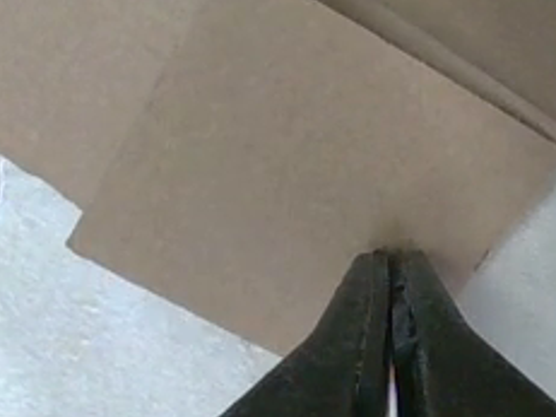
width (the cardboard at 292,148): 58 millimetres
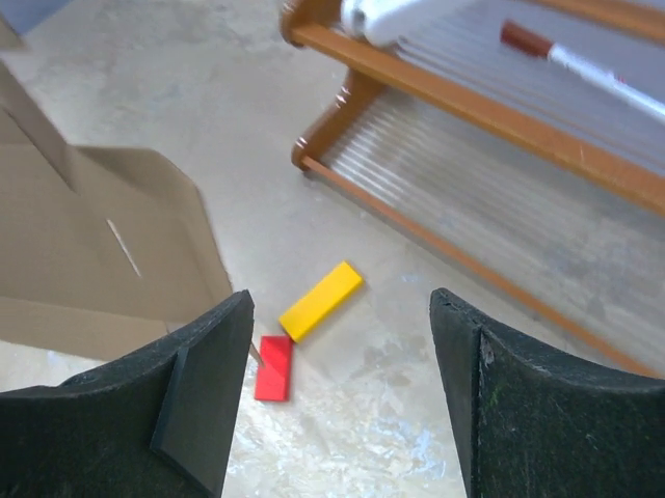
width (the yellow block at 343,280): 28 millimetres
